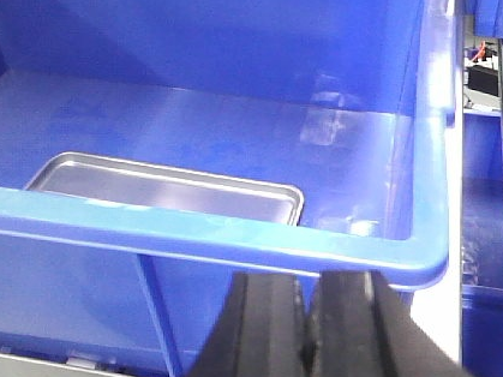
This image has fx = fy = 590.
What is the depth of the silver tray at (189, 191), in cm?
52.9
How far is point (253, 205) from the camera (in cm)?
50.2
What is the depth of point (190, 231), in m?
0.270
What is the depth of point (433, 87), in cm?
35.3
